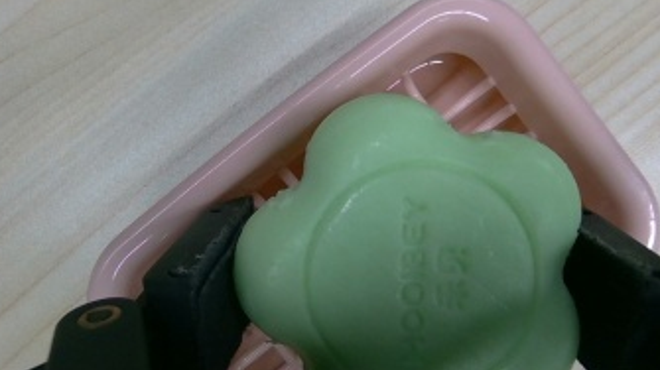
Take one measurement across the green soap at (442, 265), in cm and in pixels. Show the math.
Actual size ≈ 5.7 cm
Edge pixels: (237, 262), (562, 267)
Size in pixels = sqrt((562 - 237)^2 + (267 - 262)^2) = 325 px
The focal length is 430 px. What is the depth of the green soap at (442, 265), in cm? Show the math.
Depth = focal length * actual size / size in pixels = 430 * 5.7 / 325 = 7.5 cm
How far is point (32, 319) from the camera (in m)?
0.126
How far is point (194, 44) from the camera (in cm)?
12.6
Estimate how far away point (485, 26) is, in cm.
9.8
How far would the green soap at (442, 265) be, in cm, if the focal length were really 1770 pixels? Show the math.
Depth = focal length * actual size / size in pixels = 1770 * 5.7 / 325 = 31.0 cm
